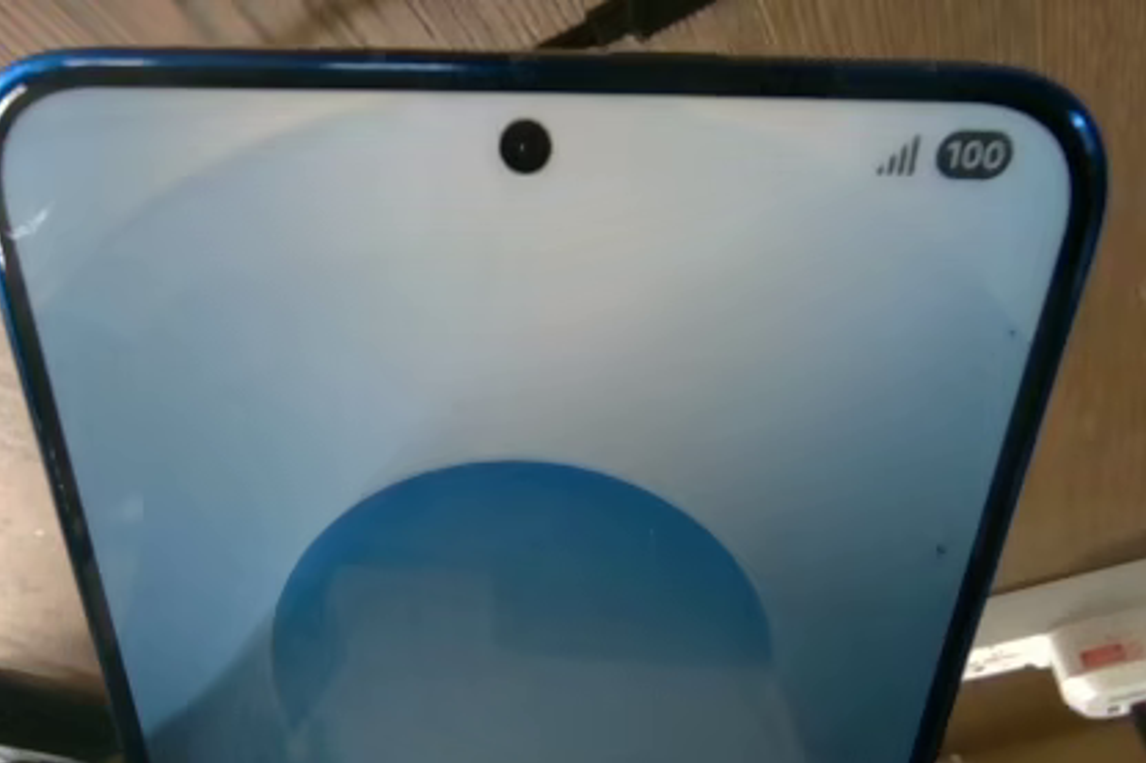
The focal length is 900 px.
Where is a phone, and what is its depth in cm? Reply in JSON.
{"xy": [535, 348], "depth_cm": 6.4}
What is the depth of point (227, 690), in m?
0.080
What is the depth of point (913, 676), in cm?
7.5
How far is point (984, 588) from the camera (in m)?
0.071
